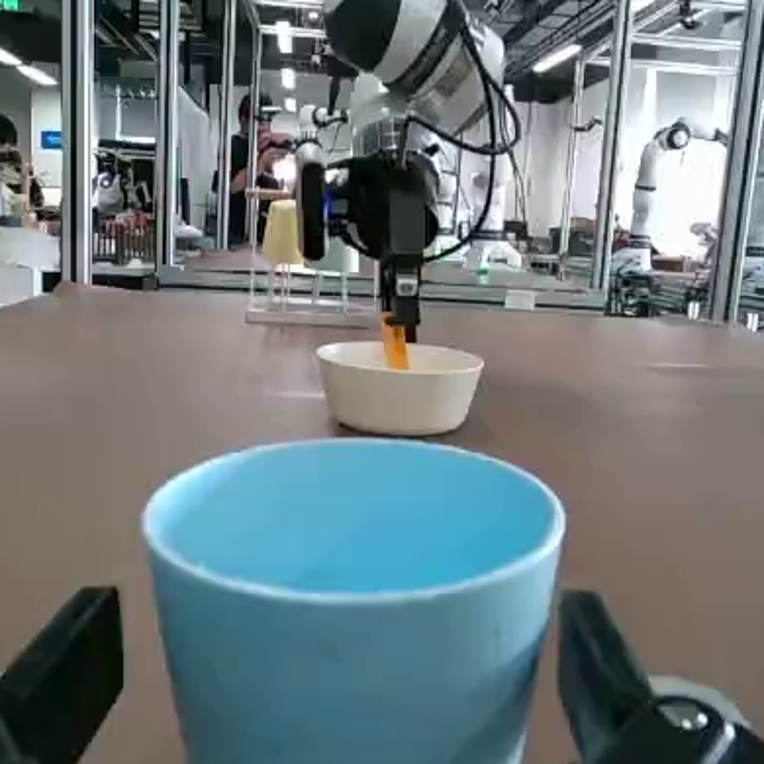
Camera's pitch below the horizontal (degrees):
12
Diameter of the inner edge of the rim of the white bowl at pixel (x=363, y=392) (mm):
97
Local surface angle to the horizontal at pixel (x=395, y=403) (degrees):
81
